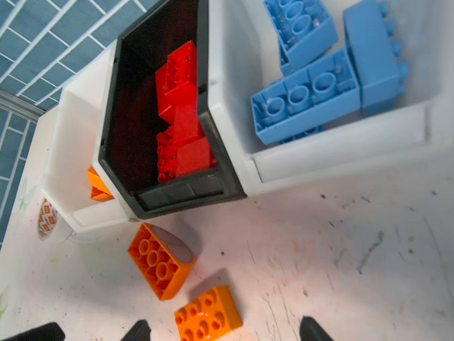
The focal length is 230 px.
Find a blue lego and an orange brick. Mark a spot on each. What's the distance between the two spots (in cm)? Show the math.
Blue lego: at (301, 18), depth ~ 15.9 cm
Orange brick: at (207, 318), depth ~ 17.7 cm
Offset across the image ~ 21.6 cm
Depth offset = 17.7 - 15.9 = 1.8 cm
Straight-line distance = sqrt(offset across the image**2 + depth offset**2) = sqrt(21.6**2 + 1.8**2) = 21.7 cm
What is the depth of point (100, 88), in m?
0.299
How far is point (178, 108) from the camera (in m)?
0.233
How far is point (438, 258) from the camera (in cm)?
12.9
